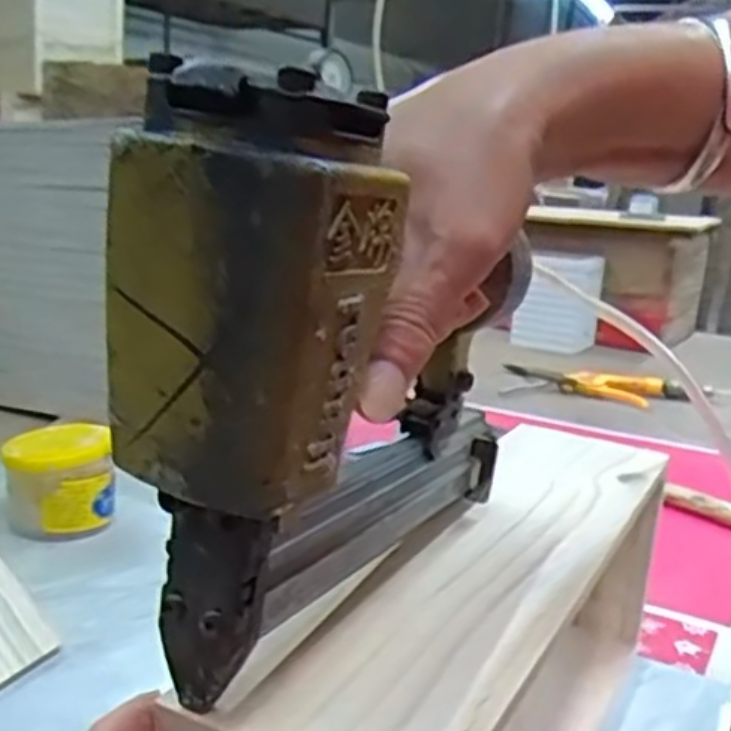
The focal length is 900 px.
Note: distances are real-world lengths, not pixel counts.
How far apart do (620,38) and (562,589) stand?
0.200m

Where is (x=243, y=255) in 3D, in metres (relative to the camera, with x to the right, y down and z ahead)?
(-0.027, -0.024, 0.197)

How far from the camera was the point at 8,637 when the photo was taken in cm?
47.7

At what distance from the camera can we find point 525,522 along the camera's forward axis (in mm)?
407

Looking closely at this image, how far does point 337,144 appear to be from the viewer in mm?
204

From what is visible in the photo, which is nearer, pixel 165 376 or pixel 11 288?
pixel 165 376

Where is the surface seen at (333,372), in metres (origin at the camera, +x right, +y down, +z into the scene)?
(-0.008, 0.002, 0.219)

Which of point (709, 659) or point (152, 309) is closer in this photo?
point (152, 309)

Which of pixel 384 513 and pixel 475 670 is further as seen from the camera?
pixel 384 513

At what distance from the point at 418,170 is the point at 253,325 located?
0.087m

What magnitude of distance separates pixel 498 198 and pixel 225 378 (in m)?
0.108

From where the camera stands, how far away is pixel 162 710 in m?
0.256

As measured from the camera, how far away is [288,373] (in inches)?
8.02

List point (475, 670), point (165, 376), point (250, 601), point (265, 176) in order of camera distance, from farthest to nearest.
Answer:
point (475, 670), point (250, 601), point (165, 376), point (265, 176)

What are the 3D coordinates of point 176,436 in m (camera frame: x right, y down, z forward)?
(-0.046, 0.017, 0.216)

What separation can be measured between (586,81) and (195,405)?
17.0 centimetres

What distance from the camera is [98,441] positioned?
0.641m

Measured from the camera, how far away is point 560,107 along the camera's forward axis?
0.946ft

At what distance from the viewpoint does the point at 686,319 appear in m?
1.533

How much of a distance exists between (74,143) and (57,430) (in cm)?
34.4

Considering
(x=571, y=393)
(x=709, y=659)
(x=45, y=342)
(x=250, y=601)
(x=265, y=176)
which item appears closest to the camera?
(x=265, y=176)

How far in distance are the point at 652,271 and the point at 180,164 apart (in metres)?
1.344

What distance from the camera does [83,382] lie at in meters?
0.933
